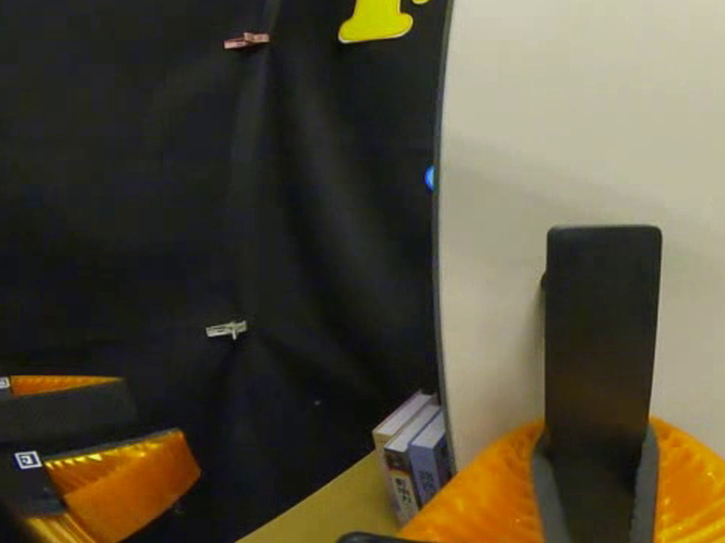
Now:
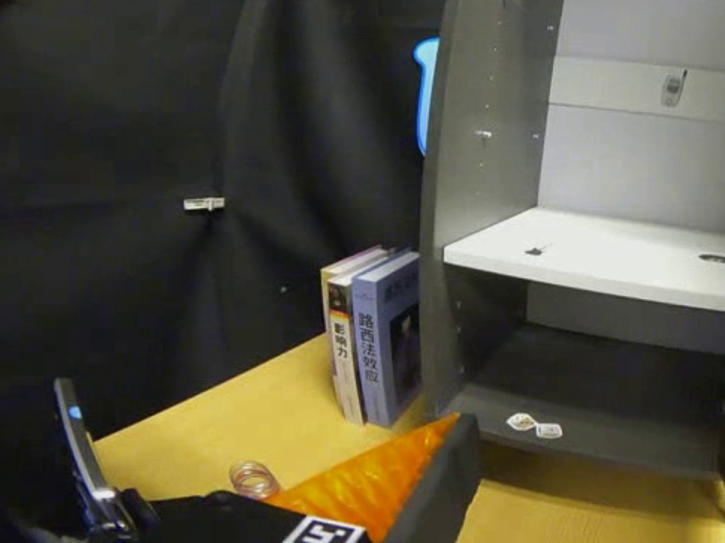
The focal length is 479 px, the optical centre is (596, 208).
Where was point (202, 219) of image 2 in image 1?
[226, 344]
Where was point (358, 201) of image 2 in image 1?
[381, 324]
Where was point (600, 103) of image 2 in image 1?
hidden
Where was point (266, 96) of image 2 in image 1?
[274, 216]
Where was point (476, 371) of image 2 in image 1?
hidden
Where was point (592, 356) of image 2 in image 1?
hidden
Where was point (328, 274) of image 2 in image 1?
[381, 436]
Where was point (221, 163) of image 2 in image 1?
[238, 287]
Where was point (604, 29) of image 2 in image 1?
hidden
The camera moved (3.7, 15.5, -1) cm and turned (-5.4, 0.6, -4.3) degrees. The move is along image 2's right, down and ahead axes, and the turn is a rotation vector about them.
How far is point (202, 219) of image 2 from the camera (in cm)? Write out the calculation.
Match in image 1: (226, 344)
Lens distortion: too large to triangulate
Estimated depth: about 71.5 cm
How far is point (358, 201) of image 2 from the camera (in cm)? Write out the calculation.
Match in image 1: (381, 324)
Lens distortion: too large to triangulate
Estimated depth: about 80.6 cm
